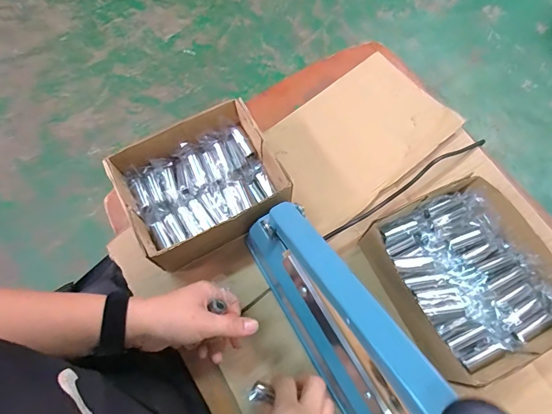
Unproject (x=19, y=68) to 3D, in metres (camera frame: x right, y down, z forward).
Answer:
(-0.881, -0.477, 1.262)

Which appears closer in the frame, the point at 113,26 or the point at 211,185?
the point at 211,185

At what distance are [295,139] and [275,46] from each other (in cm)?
90.5

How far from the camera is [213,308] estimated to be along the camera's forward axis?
384mm

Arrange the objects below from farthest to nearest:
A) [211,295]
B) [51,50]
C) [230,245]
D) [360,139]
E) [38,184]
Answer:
[51,50]
[38,184]
[360,139]
[230,245]
[211,295]

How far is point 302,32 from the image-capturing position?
1.327 meters

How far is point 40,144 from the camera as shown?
3.862 ft

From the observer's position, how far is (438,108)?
0.562 m

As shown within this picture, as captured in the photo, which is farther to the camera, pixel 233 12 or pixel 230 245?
pixel 233 12

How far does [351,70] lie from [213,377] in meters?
0.491

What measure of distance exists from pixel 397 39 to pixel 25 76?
130.3 cm

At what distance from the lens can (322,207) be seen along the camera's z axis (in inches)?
20.20

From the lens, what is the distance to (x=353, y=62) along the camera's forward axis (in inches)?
23.40

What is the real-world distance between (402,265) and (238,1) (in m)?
1.264

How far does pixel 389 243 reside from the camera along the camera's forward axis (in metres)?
0.450

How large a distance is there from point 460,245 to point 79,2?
5.137 feet

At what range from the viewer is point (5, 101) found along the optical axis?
1244mm

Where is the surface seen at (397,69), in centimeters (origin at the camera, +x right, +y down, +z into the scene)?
(19.7, -22.2, 59.4)

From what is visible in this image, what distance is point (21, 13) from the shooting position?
1331mm

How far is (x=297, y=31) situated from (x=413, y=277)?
115.1 cm

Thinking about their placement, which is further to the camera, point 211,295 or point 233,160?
point 233,160

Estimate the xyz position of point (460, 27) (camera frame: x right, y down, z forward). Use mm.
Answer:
(668, -652, 1331)

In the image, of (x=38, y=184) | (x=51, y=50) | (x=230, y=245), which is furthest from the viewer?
(x=51, y=50)
